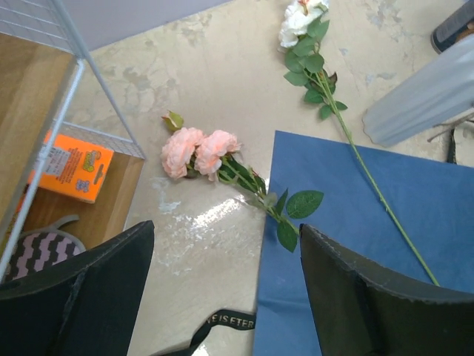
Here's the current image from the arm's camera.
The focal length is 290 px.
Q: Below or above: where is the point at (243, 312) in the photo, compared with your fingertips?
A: Below
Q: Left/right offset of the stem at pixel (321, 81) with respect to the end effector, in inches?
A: Right 5.9 inches
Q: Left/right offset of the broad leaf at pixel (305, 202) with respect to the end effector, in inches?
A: Right 3.6 inches
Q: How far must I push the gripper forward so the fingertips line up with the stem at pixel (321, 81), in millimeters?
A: 375 millimeters
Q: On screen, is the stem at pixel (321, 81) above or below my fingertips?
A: Above
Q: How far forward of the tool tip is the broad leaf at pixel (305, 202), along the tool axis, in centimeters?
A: 14.7 centimeters
